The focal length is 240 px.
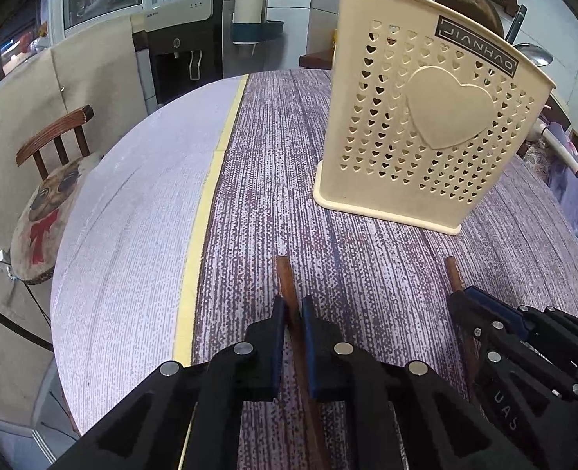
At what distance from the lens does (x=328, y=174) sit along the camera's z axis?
15.7 cm

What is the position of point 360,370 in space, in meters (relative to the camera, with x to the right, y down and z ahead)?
(0.023, 0.043, 0.066)

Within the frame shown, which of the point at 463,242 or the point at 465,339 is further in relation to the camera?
the point at 463,242

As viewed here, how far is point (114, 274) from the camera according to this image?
13.0 centimetres

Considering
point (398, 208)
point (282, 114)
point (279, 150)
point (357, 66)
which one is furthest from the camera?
point (282, 114)

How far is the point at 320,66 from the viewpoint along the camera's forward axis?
23.87 inches

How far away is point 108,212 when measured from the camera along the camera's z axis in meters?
0.164

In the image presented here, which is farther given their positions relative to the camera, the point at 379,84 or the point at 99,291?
the point at 99,291

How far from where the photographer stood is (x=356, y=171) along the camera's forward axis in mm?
148

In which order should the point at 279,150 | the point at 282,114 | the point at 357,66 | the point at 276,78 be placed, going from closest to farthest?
1. the point at 357,66
2. the point at 279,150
3. the point at 282,114
4. the point at 276,78

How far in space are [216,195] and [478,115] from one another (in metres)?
0.186

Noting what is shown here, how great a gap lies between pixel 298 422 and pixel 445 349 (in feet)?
0.314

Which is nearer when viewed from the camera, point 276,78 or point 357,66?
point 357,66

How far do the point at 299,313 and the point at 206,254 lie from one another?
69 millimetres

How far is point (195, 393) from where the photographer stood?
0.209ft

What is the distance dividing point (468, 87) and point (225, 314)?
180mm

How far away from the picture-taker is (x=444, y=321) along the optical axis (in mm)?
123

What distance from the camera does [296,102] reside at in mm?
303

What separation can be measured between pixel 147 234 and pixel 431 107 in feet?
0.646

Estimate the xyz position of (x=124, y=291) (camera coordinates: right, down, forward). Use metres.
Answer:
(-0.106, 0.035, 0.124)

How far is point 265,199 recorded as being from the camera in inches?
6.95

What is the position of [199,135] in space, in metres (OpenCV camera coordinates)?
(-0.098, -0.109, 0.235)

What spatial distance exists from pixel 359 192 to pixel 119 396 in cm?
20.1
